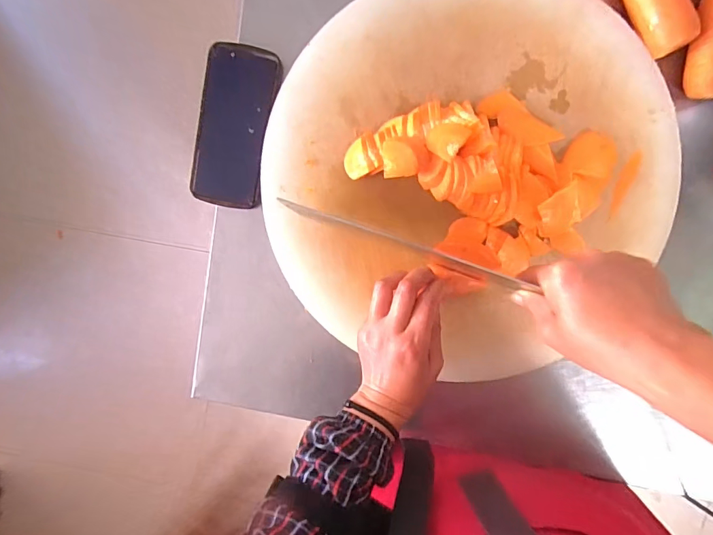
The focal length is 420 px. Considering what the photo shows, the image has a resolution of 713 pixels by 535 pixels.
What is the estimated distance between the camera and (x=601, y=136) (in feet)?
1.358

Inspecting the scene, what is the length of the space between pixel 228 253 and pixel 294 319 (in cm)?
10.8

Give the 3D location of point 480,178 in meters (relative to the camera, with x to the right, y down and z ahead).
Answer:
(0.117, -0.084, 0.398)

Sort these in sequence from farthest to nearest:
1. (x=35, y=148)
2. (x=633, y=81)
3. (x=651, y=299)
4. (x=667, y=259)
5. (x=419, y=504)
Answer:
(x=35, y=148), (x=667, y=259), (x=633, y=81), (x=419, y=504), (x=651, y=299)

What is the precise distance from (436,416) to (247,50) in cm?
46.2

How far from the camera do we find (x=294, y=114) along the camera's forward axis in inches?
17.14

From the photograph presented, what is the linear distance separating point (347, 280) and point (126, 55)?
1.337m

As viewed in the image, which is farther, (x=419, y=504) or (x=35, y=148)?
(x=35, y=148)

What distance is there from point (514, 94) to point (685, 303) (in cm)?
29.5

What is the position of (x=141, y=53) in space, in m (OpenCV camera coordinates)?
(-0.673, -0.669, 1.319)

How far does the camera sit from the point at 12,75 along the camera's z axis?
1.341 meters

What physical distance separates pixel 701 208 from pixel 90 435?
193.9 cm

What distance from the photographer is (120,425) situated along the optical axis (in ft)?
5.383

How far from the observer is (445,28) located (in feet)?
1.365

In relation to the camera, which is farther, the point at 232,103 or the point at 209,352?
the point at 209,352

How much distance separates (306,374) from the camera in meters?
0.494

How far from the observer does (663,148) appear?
0.412m

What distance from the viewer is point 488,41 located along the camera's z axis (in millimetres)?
415

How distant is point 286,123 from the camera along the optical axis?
437 mm

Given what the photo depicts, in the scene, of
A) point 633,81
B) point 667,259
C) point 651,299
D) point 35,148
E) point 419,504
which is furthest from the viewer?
point 35,148

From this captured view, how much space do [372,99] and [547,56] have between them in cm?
17.2

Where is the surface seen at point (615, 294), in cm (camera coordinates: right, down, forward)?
(16.6, 1.7, 27.1)
